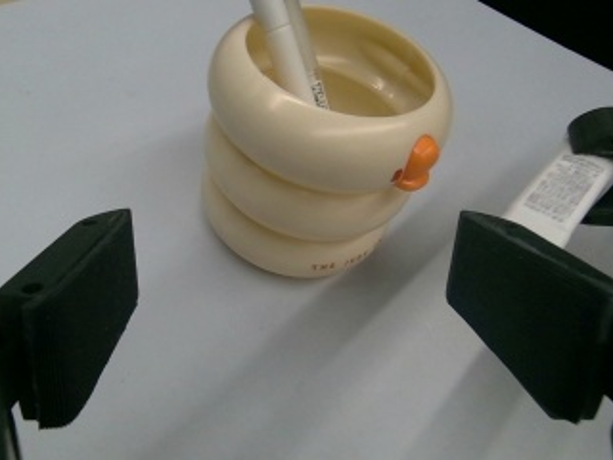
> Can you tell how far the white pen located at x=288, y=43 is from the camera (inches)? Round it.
7 in
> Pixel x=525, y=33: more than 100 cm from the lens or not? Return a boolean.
False
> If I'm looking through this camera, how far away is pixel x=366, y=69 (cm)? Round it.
21 cm
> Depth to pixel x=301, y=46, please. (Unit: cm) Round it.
17 cm
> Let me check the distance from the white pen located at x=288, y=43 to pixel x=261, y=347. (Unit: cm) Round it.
13 cm
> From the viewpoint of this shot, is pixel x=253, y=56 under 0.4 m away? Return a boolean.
True
